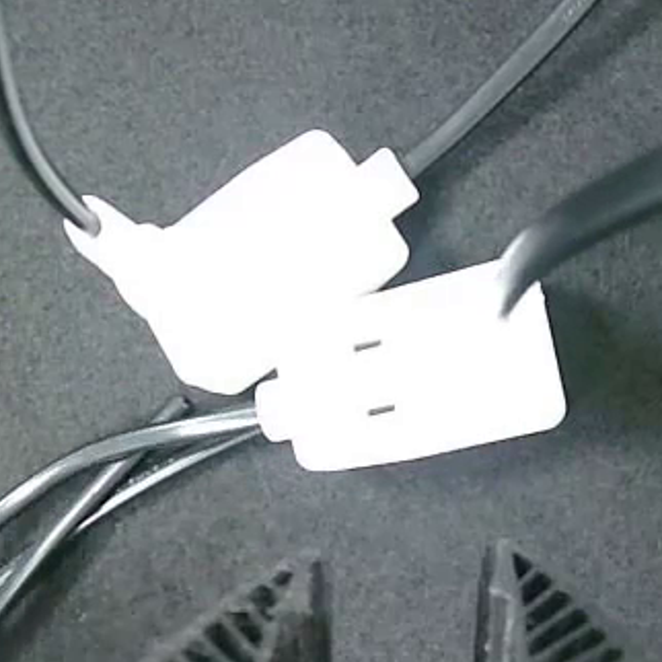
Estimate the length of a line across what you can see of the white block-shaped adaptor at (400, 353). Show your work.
Actual span ≈ 3.0 cm
Endpoints: (386, 291), (423, 455)
Apparent span = √((423 − 386)² + (455 − 291)²) = 168 px
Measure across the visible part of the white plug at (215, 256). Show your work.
Actual span ≈ 4.9 cm
Endpoints: (139, 314), (349, 155)
Apparent span = √((349 − 139)² + (314 − 155)²) = 263 px
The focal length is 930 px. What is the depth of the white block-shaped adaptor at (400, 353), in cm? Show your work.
Depth = focal length × actual span ÷ apparent span = 930 × 3.0 ÷ 168 = 16.6 cm
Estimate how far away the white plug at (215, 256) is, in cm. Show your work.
Depth = focal length × actual span ÷ apparent span = 930 × 4.9 ÷ 263 = 17.3 cm
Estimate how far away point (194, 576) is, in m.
0.197
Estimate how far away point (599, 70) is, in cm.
17.3
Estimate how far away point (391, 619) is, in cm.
18.3
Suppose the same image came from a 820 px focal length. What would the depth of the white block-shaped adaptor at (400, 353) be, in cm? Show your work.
Depth = focal length × actual span ÷ apparent span = 820 × 3.0 ÷ 168 = 14.6 cm
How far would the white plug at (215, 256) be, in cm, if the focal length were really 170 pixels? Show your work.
Depth = focal length × actual span ÷ apparent span = 170 × 4.9 ÷ 263 = 3.2 cm
